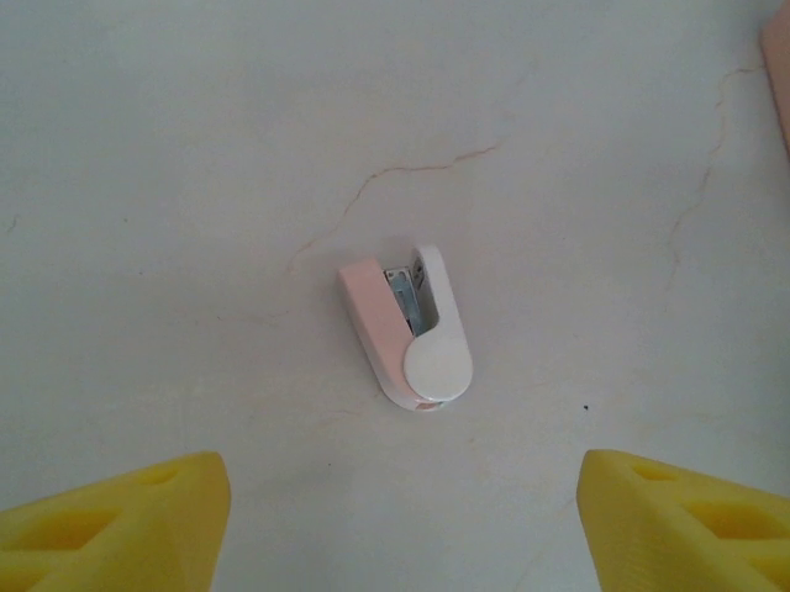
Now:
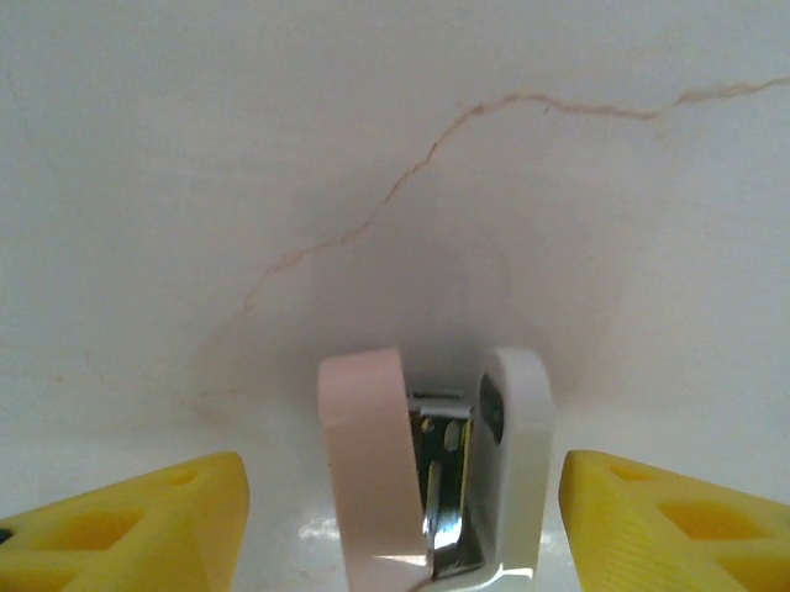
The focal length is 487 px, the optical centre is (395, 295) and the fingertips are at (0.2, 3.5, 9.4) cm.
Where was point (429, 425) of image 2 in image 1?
[392, 277]
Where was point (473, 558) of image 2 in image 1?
[431, 328]
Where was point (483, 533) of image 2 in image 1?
[432, 318]
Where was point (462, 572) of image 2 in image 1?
[427, 331]
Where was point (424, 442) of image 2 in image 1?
[392, 284]
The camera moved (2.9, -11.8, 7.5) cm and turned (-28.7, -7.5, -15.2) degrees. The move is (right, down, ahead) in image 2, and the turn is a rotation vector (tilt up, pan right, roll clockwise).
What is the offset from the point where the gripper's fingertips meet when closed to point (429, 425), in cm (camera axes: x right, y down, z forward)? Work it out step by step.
Same point in image 1: (392, 277)
Lens distortion: small
Without the rotation = (392, 277) rotated by (28.7, 7.5, 15.2) degrees = (504, 15)
Disparity in y = 15 - 425 = -410 px
Pixels from centre = 15 - 295 = -280 px
Depth = (focal length × move down - pixels from centre × move ahead) / disparity = (487 × (-11.8) - (-280) × 7.5) / (-410) = (-5746.6 - (-2100)) / (-410) = -3646.6 / (-410) = 8.9 cm
Right of the camera = (x - centre x) × depth / focal length = (429 - 395) × 8.9 / 487 = 0.6 cm
Down from the camera = (y - centre y) × depth / focal length = (425 - 295) × 8.9 / 487 = 2.4 cm
From the fingertips = (right, down, depth) - fingertips = (0.6, 2.4, 8.9) - (0.2, 3.5, 9.4) = (0.4, -1.1, -0.5) cm
Between the fingers? maybe
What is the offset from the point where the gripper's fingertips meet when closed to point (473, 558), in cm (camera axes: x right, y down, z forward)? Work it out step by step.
Same point in image 1: (431, 328)
Lens distortion: small
Without the rotation = (431, 328) rotated by (28.7, 7.5, 15.2) degrees = (527, 90)
Disparity in y = 90 - 558 = -468 px
Pixels from centre = 90 - 295 = -205 px
Depth = (focal length × move down - pixels from centre × move ahead) / disparity = (487 × (-11.8) - (-205) × 7.5) / (-468) = (-5746.6 - (-1537.5)) / (-468) = -4209.1 / (-468) = 9.0 cm
Right of the camera = (x - centre x) × depth / focal length = (473 - 395) × 9.0 / 487 = 1.4 cm
Down from the camera = (y - centre y) × depth / focal length = (558 - 295) × 9.0 / 487 = 4.9 cm
From the fingertips = (right, down, depth) - fingertips = (1.4, 4.9, 9.0) - (0.2, 3.5, 9.4) = (1.2, 1.4, -0.4) cm
Between the fingers? maybe
